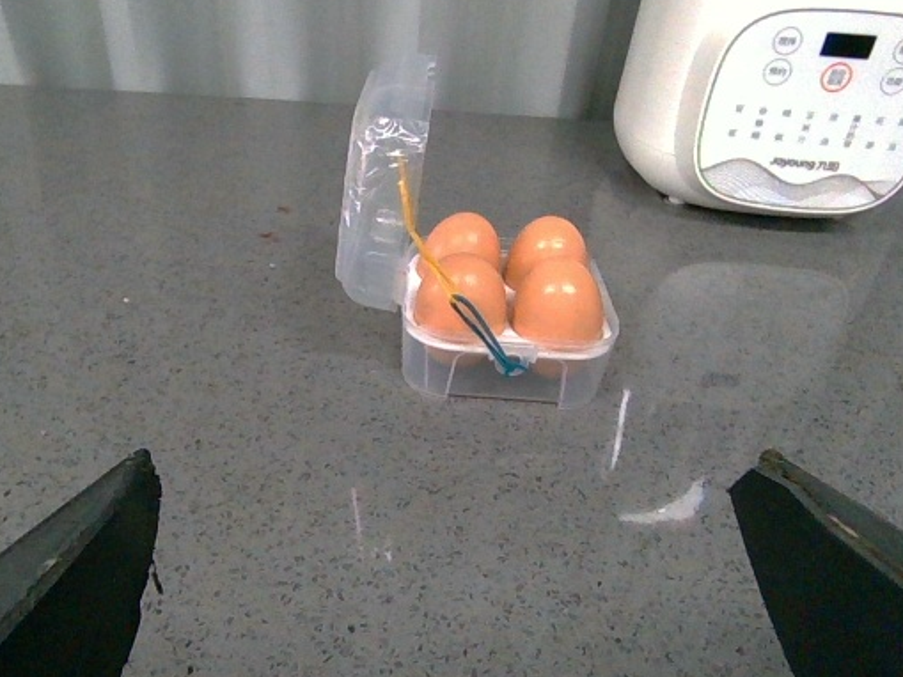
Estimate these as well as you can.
In the photo, the egg seen at [545, 238] is found to the right of the gripper.
Projected onto the approach axis, the distance from the fingertips to the egg seen at [545, 238] comes to 24.3 cm.
